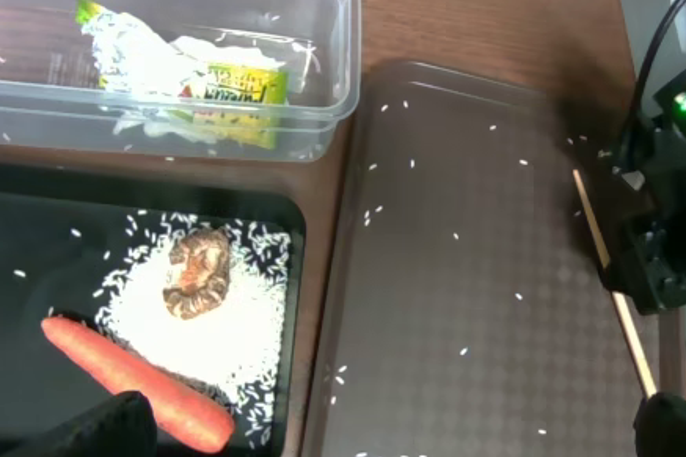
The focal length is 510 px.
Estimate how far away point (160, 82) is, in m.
0.348
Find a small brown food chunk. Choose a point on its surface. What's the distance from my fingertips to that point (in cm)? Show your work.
Where the fingertips would meet: at (394, 420), depth ~ 9.5 cm
Small brown food chunk: at (195, 292), depth ~ 33.4 cm
Forward = object depth - fingertip depth = 33.4 - 9.5 = 23.9 cm
Right of the fingertips ~ -13.3 cm
Down from the fingertips ~ 0.1 cm
Straight-line distance = sqrt(forward**2 + right**2 + down**2) = sqrt(23.9**2 + (-13.3)**2 + 0.1**2) = 27.4 cm
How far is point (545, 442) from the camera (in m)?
0.387
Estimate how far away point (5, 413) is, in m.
0.313
